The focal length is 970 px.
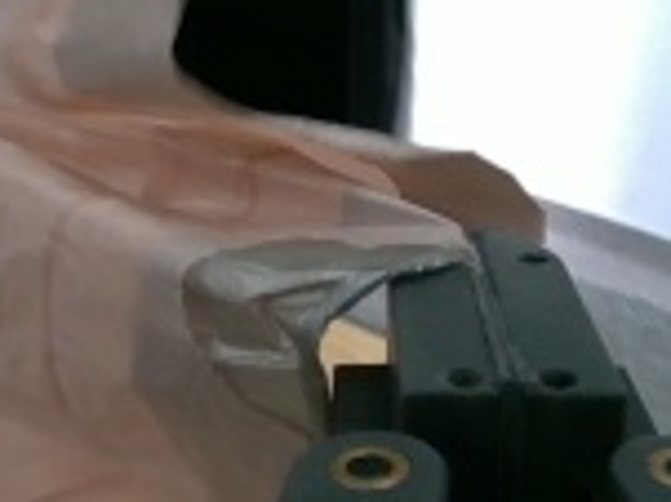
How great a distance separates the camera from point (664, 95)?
5.847 feet

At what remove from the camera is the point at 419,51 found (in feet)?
6.63

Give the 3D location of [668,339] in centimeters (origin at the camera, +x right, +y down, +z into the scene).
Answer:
(61.6, 16.4, 175.2)

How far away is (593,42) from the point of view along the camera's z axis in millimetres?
1804

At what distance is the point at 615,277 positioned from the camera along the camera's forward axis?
192.3cm

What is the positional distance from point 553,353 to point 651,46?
70.85 inches

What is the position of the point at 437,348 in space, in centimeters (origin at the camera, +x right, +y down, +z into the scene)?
(0.9, 0.9, 8.7)

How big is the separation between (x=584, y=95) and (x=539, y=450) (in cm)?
187.2

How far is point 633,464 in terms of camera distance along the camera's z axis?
0.07 metres

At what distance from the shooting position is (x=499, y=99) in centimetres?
196.9

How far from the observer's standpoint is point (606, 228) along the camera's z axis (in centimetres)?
196.6

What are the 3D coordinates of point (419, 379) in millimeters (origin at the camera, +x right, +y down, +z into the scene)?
(7, 11, 82)

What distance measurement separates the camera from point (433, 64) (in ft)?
6.63

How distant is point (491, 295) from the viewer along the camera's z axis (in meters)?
0.10
